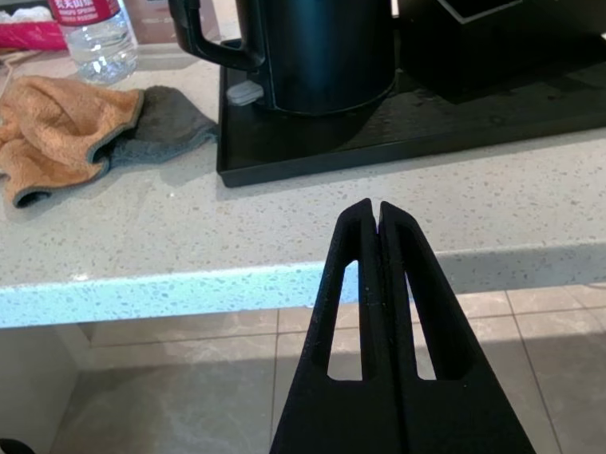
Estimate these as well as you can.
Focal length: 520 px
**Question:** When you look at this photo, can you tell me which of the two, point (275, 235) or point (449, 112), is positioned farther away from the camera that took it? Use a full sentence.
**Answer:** Measured from the camera, the farther of point (275, 235) and point (449, 112) is point (449, 112).

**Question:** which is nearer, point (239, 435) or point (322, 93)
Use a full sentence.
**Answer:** Comparing point (239, 435) with point (322, 93), the nearer to the camera is point (322, 93).

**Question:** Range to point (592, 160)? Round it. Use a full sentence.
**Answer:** From the lens, point (592, 160) is about 37 centimetres away.

